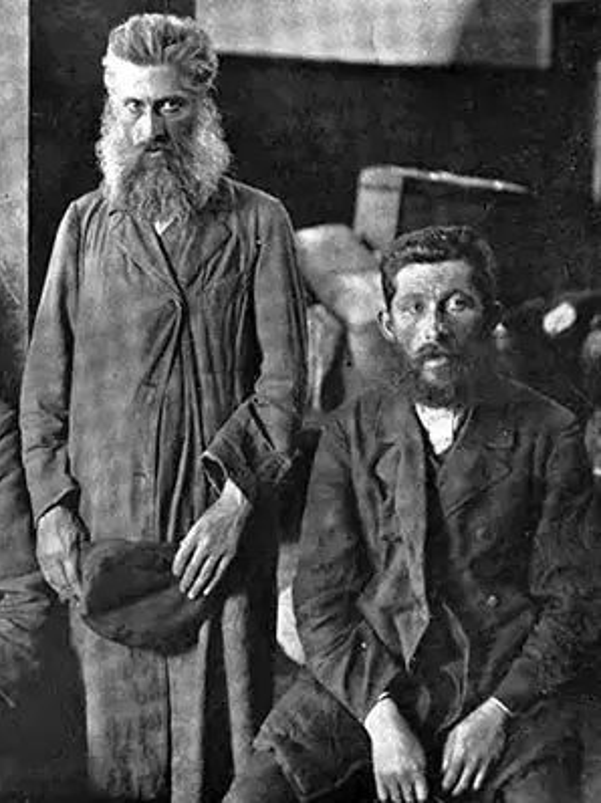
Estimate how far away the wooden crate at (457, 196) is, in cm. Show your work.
Edge pixels: (357, 177), (529, 199)
Physical span ≈ 38.5 cm
Span in pixels = √((529 − 357)² + (199 − 177)²) = 173 px
Focal length ≈ 1630 px
Distance = focal length × physical span ÷ span in pixels = 1630 × 38.5 ÷ 173 = 362.7 cm
